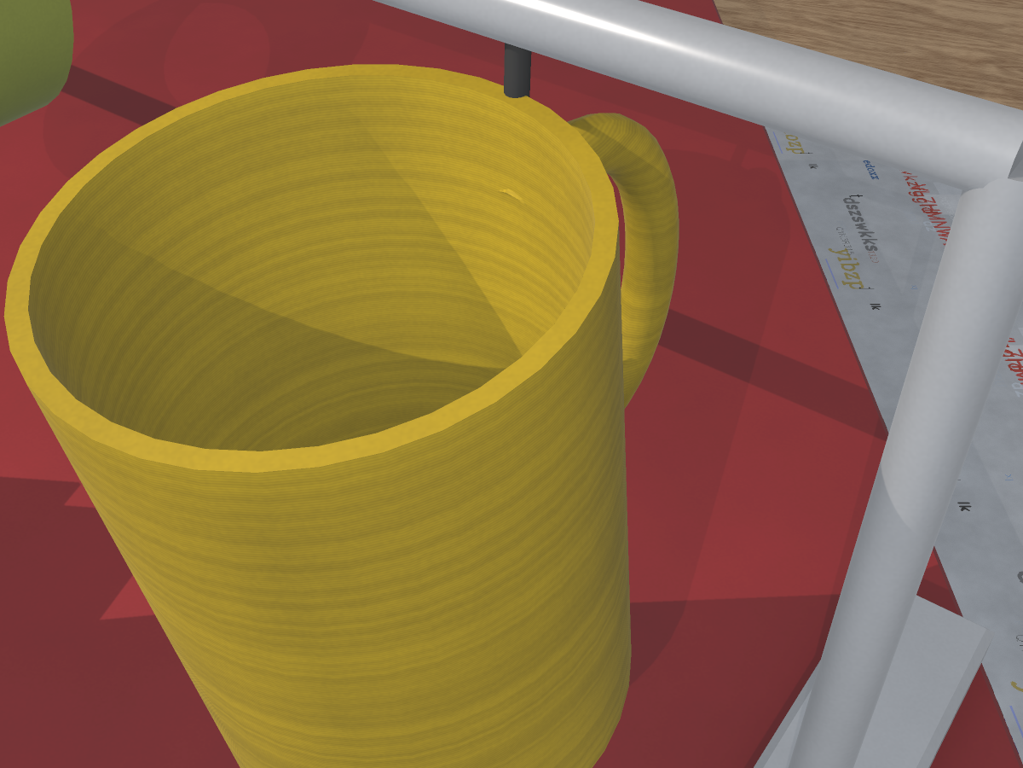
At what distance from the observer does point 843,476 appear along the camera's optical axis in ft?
1.102

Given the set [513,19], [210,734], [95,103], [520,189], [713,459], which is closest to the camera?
[513,19]

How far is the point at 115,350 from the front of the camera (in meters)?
0.183

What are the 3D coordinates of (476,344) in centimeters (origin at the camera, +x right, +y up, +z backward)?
(-0.6, 0.7, -22.1)

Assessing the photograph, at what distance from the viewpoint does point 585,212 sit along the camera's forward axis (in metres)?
0.167

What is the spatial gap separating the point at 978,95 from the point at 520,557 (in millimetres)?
2113

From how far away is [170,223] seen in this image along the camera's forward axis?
18.7cm

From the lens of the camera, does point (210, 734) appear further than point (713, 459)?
No

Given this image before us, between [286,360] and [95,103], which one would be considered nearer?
[286,360]

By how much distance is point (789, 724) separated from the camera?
260 millimetres

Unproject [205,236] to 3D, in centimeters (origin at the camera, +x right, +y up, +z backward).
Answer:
(-4.9, 2.4, -19.3)

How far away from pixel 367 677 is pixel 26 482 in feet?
0.651

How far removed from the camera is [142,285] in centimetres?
18.7

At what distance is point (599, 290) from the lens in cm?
14.6

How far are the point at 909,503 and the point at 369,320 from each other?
0.330ft

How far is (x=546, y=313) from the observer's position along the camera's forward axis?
0.201m

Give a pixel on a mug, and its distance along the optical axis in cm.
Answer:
(348, 325), 22.0 cm

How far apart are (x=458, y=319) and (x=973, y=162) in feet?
0.337
